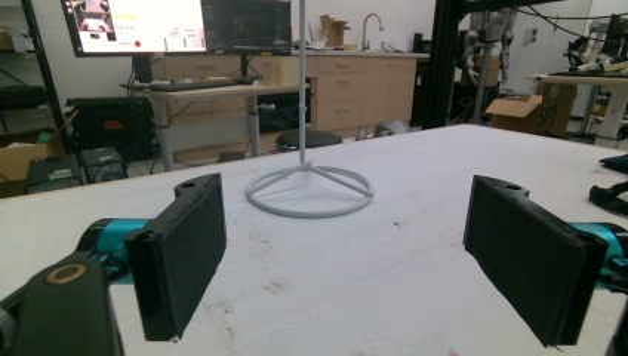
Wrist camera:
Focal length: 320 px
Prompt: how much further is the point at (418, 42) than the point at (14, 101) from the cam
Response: approximately 5.1 feet

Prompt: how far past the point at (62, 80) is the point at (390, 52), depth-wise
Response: approximately 3.0 feet

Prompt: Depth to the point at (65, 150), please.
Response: approximately 7.6 feet

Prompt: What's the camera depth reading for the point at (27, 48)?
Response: approximately 6.9 feet

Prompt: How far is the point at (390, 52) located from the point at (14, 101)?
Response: approximately 10.4 feet

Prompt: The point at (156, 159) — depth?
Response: approximately 8.6 feet

